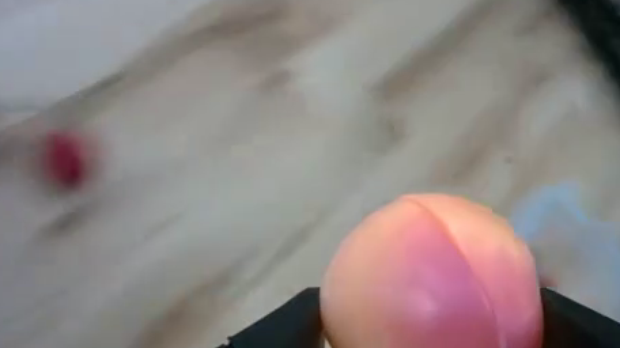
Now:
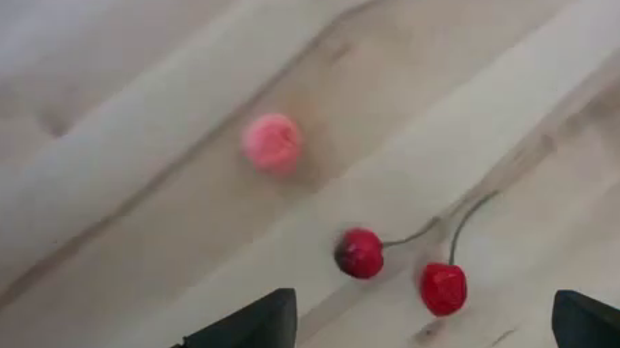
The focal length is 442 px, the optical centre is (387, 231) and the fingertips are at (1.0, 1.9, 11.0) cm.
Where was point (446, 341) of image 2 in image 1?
[92, 231]
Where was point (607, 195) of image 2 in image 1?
[243, 97]
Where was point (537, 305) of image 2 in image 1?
[196, 193]
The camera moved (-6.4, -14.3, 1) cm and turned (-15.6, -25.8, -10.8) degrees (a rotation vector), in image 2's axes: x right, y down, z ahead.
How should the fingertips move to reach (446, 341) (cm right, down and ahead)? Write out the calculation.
Match in image 1: (92, 231)
Lens distortion: small
With the camera's turn undone = (92, 231) rotated by (15.6, 25.8, 10.8) degrees = (333, 84)
Disparity in y = 84 - 341 = -257 px
Pixels from centre = 84 - 231 = -147 px
Depth = (focal length * move down - pixels from centre * move ahead) / disparity = (442 * (-14.3) - (-147) * 1) / (-257) = (-6320.6 - (-147)) / (-257) = -6173.6 / (-257) = 24.0 cm
Right of the camera = (x - centre x) * depth / focal length = (446 - 387) * 24.0 / 442 = 3.2 cm
Down from the camera = (y - centre y) * depth / focal length = (341 - 231) * 24.0 / 442 = 6.0 cm
Offset = (right, down, depth) - fingertips = (3.2, 6.0, 24.0) - (1.0, 1.9, 11.0) = (2.2, 4.1, 13.0) cm
Between the fingers? no
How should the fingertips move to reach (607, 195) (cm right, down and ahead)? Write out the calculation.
Match in image 1: (243, 97)
Lens distortion: small
With the camera's turn undone = (243, 97) rotated by (15.6, 25.8, 10.8) degrees = (485, -53)
Disparity in y = -53 - 195 = -248 px
Pixels from centre = -53 - 231 = -284 px
Depth = (focal length * move down - pixels from centre * move ahead) / disparity = (442 * (-14.3) - (-284) * 1) / (-248) = (-6320.6 - (-284)) / (-248) = -6036.6 / (-248) = 24.3 cm
Right of the camera = (x - centre x) * depth / focal length = (607 - 387) * 24.3 / 442 = 12.1 cm
Down from the camera = (y - centre y) * depth / focal length = (195 - 231) * 24.3 / 442 = -2.0 cm
Offset = (right, down, depth) - fingertips = (12.1, -2.0, 24.3) - (1.0, 1.9, 11.0) = (11.1, -3.9, 13.3) cm
Between the fingers? no
